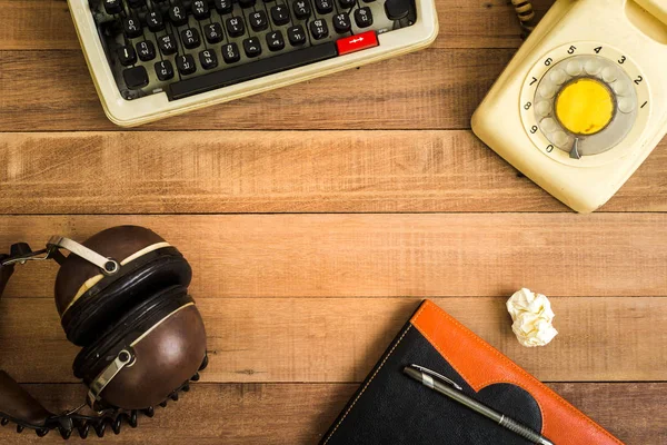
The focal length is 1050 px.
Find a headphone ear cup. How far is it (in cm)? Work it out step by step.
Pixel: (119, 288)
Edge pixels: (61, 315), (169, 245)
Size in pixels = sqrt((169 - 61)^2 + (315 - 245)^2) = 129 px
Real size ≈ 9.7 cm
Distance from the camera = focal length * real size / size in pixels = 1050 * 9.7 / 129 = 79.0 cm
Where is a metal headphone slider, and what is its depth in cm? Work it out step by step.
Pixel: (83, 254)
Edge pixels: (49, 239), (119, 269)
Size in pixels = sqrt((119 - 49)^2 + (269 - 239)^2) = 76 px
Real size ≈ 5.7 cm
Distance from the camera = focal length * real size / size in pixels = 1050 * 5.7 / 76 = 78.8 cm
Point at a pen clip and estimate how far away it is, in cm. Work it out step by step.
Pixel: (437, 376)
Edge pixels: (411, 364), (463, 388)
Size in pixels = sqrt((463 - 411)^2 + (388 - 364)^2) = 57 px
Real size ≈ 4.8 cm
Distance from the camera = focal length * real size / size in pixels = 1050 * 4.8 / 57 = 88.4 cm
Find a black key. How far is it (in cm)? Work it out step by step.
Pixel: (251, 70)
Edge pixels: (167, 92), (336, 50)
Size in pixels = sqrt((336 - 167)^2 + (92 - 50)^2) = 174 px
Real size ≈ 14.2 cm
Distance from the camera = focal length * real size / size in pixels = 1050 * 14.2 / 174 = 85.7 cm
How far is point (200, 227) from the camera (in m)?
0.910
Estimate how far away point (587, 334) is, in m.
0.912
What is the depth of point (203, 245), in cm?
91.0
